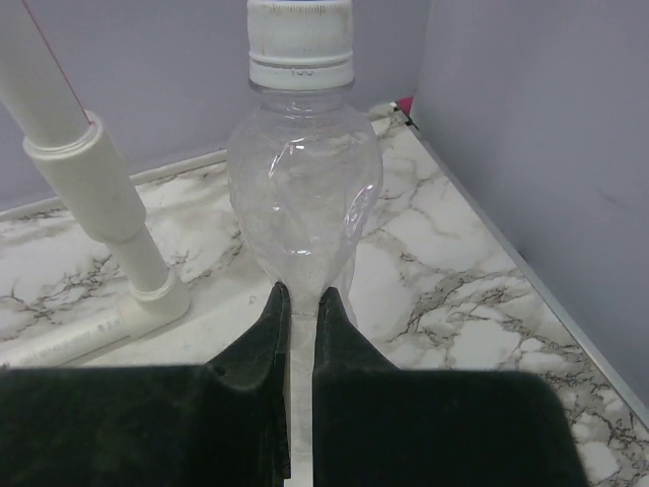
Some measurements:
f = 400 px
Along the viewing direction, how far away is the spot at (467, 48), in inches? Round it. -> 15
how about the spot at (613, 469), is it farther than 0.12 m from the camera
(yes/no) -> Yes
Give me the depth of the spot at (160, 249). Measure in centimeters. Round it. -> 35
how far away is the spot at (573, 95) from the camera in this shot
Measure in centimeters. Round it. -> 29
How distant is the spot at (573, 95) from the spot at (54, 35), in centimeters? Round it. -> 39
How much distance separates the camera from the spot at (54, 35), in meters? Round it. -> 0.30
